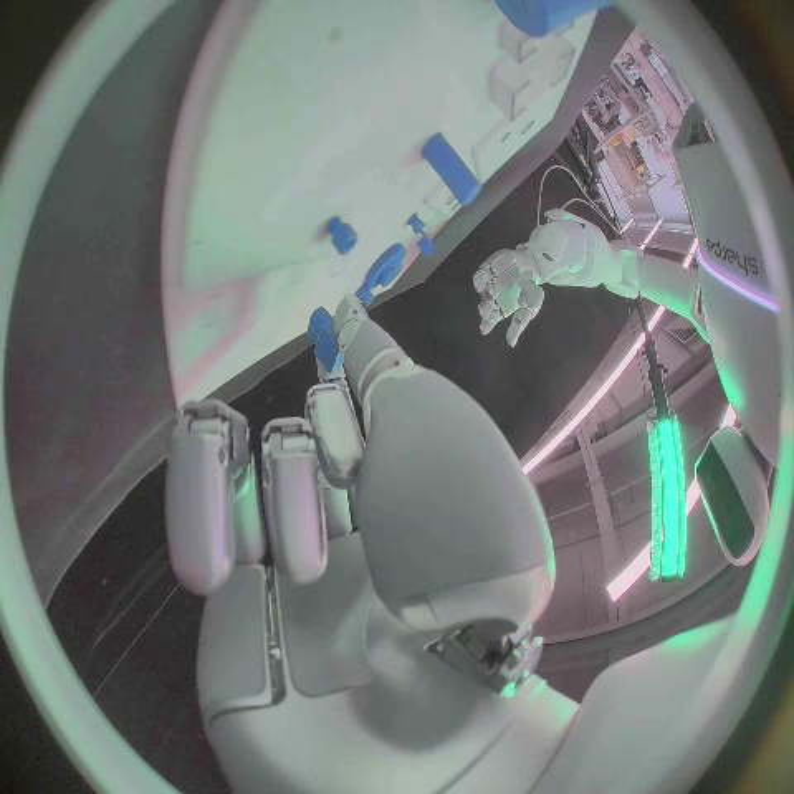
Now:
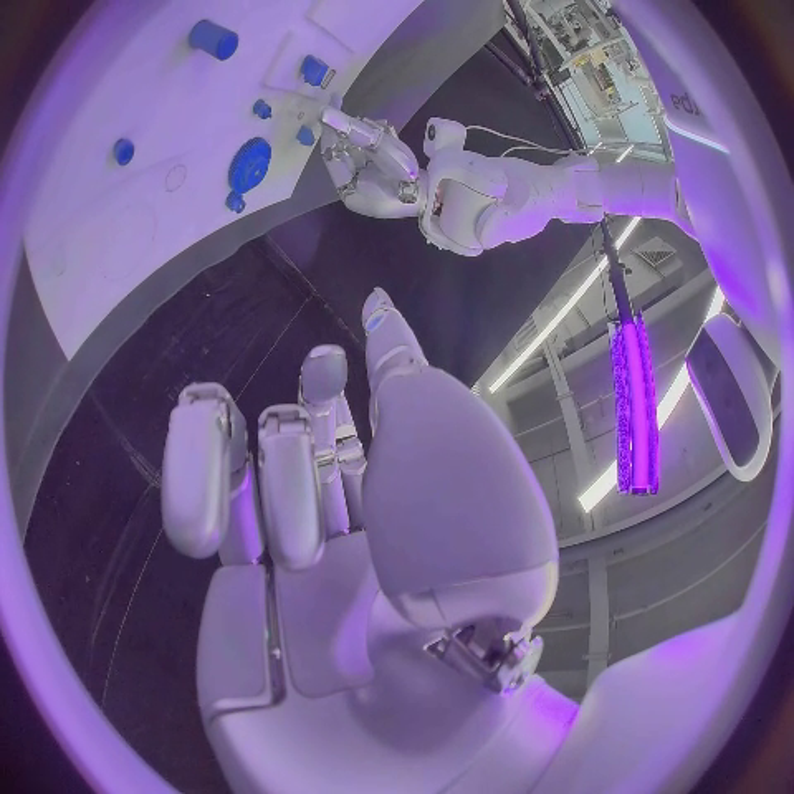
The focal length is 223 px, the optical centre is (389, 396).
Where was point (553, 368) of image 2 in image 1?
[584, 451]
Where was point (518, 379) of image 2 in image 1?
[549, 461]
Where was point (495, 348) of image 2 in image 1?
[534, 434]
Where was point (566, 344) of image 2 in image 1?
[598, 428]
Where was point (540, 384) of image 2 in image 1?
[570, 468]
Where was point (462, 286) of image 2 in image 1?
[508, 373]
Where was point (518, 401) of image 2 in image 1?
[547, 483]
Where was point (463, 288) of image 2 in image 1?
[510, 375]
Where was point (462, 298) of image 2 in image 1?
[508, 384]
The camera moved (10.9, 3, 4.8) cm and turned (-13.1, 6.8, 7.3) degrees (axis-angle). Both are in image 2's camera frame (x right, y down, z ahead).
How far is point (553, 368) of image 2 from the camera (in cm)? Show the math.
Match in image 1: (584, 451)
Lens distortion: too large to triangulate
Depth ≈ 232.8 cm
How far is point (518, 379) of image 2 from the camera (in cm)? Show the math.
Match in image 1: (549, 461)
Lens distortion: too large to triangulate
Depth ≈ 294.3 cm
